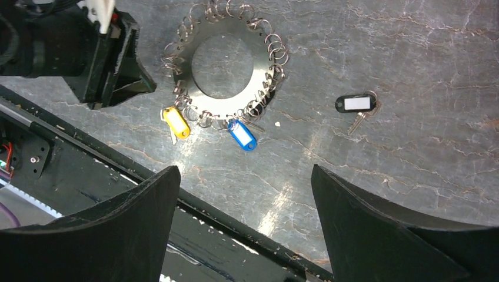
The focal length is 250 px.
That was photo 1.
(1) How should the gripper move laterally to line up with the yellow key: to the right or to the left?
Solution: Left
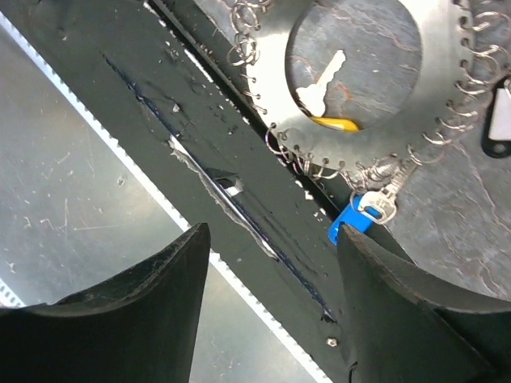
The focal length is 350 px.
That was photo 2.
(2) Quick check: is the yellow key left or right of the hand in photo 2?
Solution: Right
